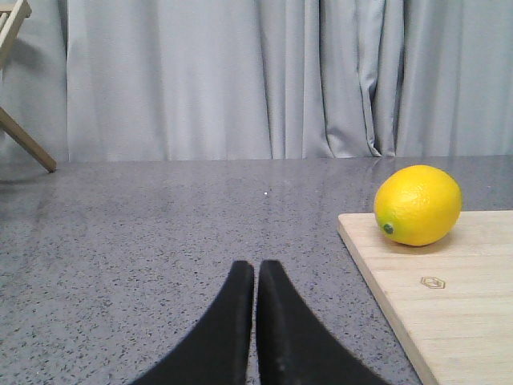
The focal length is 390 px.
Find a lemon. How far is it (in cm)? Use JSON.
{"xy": [417, 204], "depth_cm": 32.5}
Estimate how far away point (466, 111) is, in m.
0.76
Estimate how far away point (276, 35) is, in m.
0.70
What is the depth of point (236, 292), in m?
0.09
